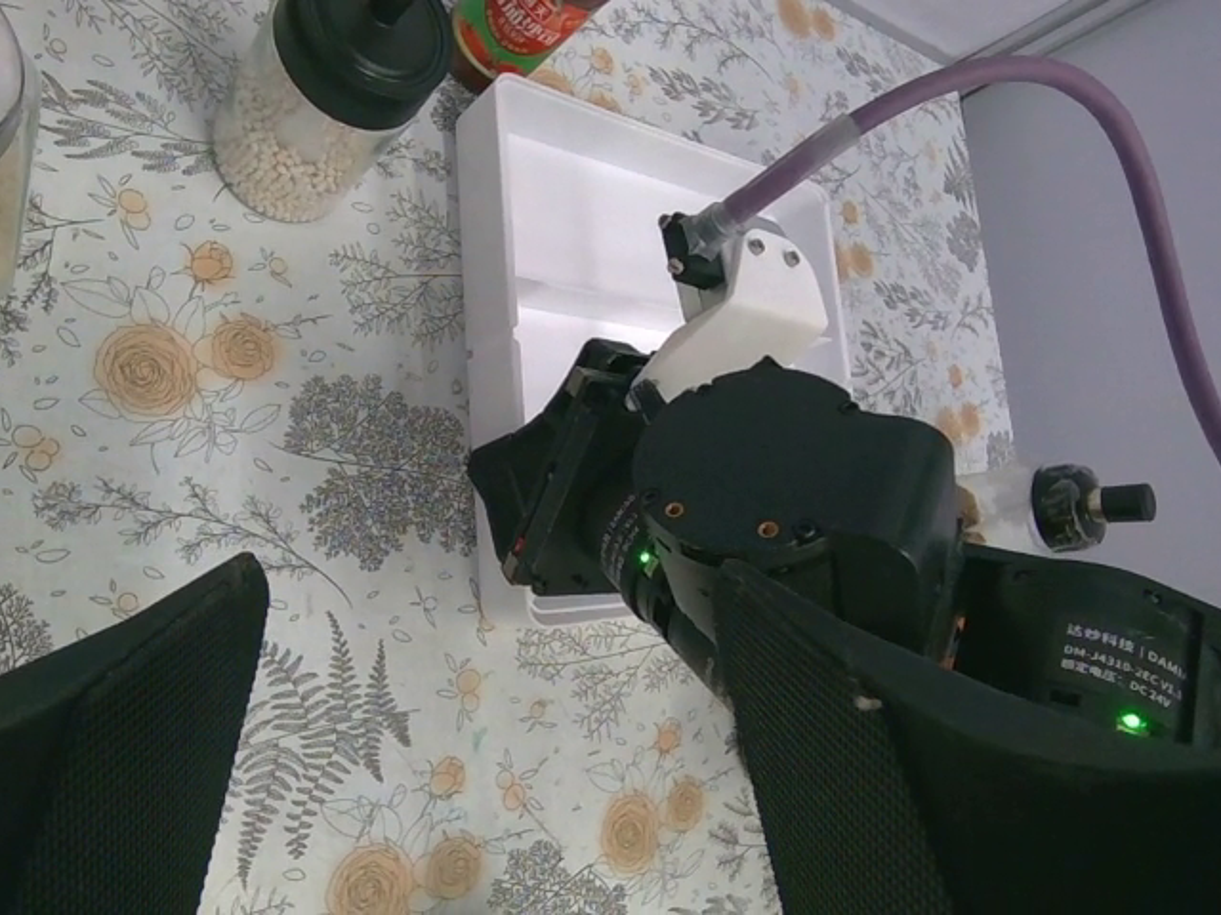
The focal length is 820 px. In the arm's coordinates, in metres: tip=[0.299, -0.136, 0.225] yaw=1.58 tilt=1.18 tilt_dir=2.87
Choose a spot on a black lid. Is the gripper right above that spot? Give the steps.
Black lid: pixel (361, 48)
Going straight down, the gripper lands at: (195, 615)
Offset right in the picture ≈ 0.013 m
Offset up in the picture ≈ 0.189 m
Picture right, in the arm's axes = (cos(yaw), sin(yaw)) = (cos(1.58), sin(1.58)) = (-0.009, 1.000)
Picture up, in the arm's axes = (-sin(yaw), cos(yaw)) = (-1.000, -0.009)
Move = offset right × picture right + offset up × picture up = 0.013 × (-0.009, 1.000) + 0.189 × (-1.000, -0.009) = (-0.189, 0.011) m
New position = tip + move = (0.299, -0.136) + (-0.189, 0.011) = (0.110, -0.125) m
Length of the move = √((-0.189)² + 0.011²) = 0.189 m
Lined up (within 0.02 m)? 0.189 ≥ 0.02, so no
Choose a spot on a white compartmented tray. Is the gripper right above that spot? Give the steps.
White compartmented tray: pixel (575, 172)
Going straight down, the gripper lands at: (195, 615)
Offset right in the picture ≈ 0.191 m
Offset up in the picture ≈ 0.260 m
Picture right, in the arm's axes = (cos(yaw), sin(yaw)) = (cos(1.58), sin(1.58)) = (-0.009, 1.000)
Picture up, in the arm's axes = (-sin(yaw), cos(yaw)) = (-1.000, -0.009)
Move = offset right × picture right + offset up × picture up = 0.191 × (-0.009, 1.000) + 0.260 × (-1.000, -0.009) = (-0.262, 0.189) m
New position = tip + move = (0.299, -0.136) + (-0.262, 0.189) = (0.037, 0.053) m
Length of the move = √((-0.262)² + 0.189²) = 0.323 m
Lined up (within 0.02 m)? 0.323 ≥ 0.02, so no
